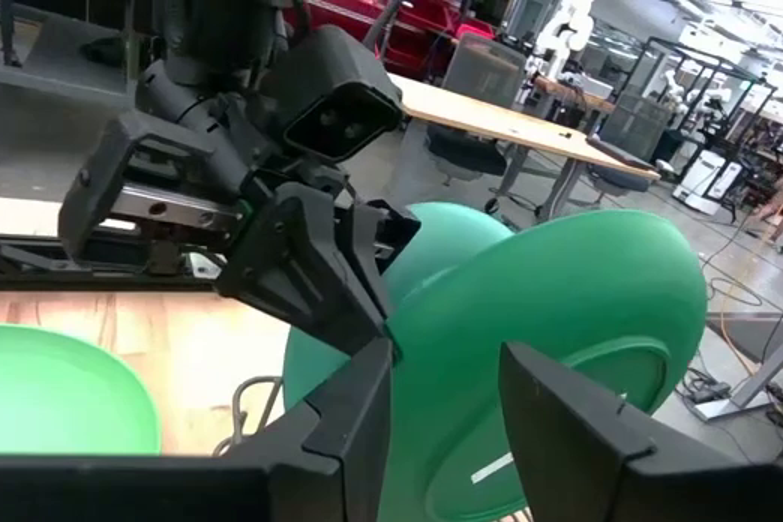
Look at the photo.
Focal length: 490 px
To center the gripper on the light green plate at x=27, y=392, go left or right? Left.
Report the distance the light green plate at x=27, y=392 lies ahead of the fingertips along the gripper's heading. ~22.2 centimetres.
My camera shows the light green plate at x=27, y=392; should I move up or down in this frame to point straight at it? Down.
